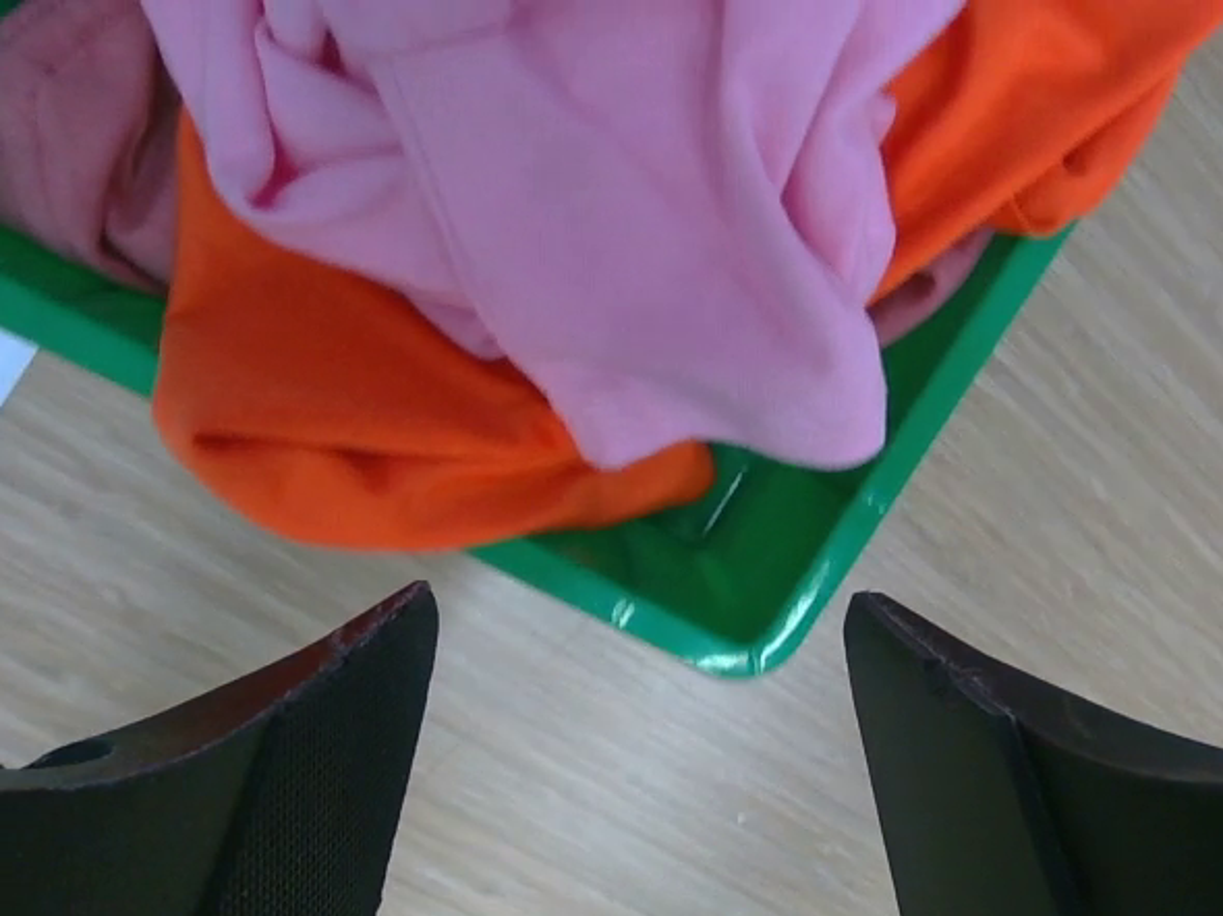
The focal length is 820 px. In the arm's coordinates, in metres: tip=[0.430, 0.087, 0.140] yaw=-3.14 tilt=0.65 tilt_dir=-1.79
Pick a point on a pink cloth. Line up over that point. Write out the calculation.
Pink cloth: pixel (629, 197)
Spot straight below the gripper: (601, 500)
Gap right in the picture ~ 0.002 m
Gap up in the picture ~ 0.074 m
Picture right, in the arm's axes = (cos(yaw), sin(yaw)) = (cos(-3.14), sin(-3.14)) = (-1.000, -0.002)
Picture up, in the arm's axes = (-sin(yaw), cos(yaw)) = (0.002, -1.000)
Move = gap right * picture right + gap up * picture up = 0.002 * (-1.000, -0.002) + 0.074 * (0.002, -1.000) = (-0.002, -0.074) m
New position = tip + move = (0.430, 0.087) + (-0.002, -0.074) = (0.428, 0.013) m
Distance to move = sqrt((-0.002)**2 + (-0.074)**2) = 0.074 m
Lined up to begin with (within 0.02 m)? 0.074 >= 0.02, so no
